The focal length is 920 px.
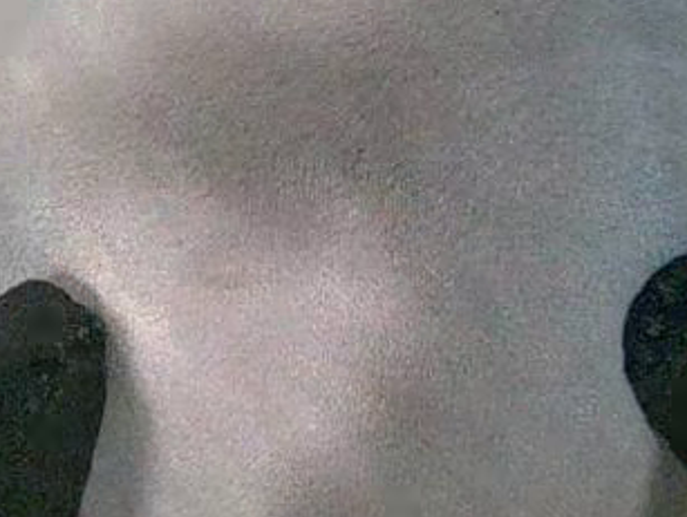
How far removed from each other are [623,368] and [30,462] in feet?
0.208

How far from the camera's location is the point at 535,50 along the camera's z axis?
102 millimetres

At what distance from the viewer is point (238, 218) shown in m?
0.103

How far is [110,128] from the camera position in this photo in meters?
0.104

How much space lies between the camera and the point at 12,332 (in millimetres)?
91

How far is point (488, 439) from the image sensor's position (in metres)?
0.100

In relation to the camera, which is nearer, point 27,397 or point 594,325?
point 27,397

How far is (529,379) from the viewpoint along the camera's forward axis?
10.1 centimetres

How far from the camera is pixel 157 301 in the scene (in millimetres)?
103

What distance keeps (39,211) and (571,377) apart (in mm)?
64

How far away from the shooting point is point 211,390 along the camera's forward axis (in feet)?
0.334

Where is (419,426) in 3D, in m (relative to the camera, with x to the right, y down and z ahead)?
(0.008, 0.019, 0.100)

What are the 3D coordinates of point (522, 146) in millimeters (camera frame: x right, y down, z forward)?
(20, -12, 102)

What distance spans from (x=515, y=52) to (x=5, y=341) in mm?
63

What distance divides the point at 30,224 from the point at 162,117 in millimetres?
20

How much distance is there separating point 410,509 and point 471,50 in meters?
0.051

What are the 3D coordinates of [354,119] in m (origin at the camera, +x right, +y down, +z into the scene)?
(0.001, -0.015, 0.102)

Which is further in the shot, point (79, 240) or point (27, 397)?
point (79, 240)

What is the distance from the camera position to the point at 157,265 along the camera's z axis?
103mm
